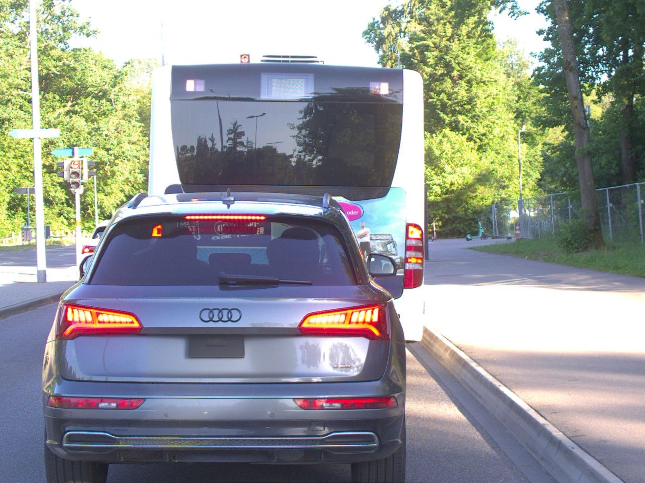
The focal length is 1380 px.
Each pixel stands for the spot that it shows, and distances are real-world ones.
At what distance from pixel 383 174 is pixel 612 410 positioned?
3594mm

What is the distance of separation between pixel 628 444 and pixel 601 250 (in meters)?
31.0

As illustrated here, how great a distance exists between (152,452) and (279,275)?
3.95 feet

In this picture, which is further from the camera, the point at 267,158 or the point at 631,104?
the point at 631,104

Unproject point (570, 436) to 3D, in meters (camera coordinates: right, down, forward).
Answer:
(1.55, 1.22, 8.69)

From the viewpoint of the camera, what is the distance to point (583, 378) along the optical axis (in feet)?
37.5

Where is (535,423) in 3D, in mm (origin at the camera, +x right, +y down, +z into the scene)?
(1450, 1231, 9413)

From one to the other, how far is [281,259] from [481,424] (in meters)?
3.94

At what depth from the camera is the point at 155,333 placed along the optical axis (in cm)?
658

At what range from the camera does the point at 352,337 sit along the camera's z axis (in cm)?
663

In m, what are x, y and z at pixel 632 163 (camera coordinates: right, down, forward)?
(11.77, -2.94, 52.62)

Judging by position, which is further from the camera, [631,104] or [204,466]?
[631,104]

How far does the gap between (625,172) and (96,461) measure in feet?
153

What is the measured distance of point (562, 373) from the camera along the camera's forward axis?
1185cm

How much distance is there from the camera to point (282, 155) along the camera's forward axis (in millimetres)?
12320

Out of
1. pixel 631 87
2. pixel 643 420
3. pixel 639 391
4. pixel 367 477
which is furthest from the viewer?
pixel 631 87

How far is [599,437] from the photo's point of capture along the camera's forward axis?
28.1ft

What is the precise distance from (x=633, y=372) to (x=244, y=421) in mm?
6063

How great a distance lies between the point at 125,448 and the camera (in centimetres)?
650

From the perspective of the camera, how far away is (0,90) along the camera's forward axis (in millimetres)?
69024

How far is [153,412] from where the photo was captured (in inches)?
256

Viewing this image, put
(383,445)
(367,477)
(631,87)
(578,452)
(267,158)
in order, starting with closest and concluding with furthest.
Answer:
1. (383,445)
2. (367,477)
3. (578,452)
4. (267,158)
5. (631,87)

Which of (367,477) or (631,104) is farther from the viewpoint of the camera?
(631,104)
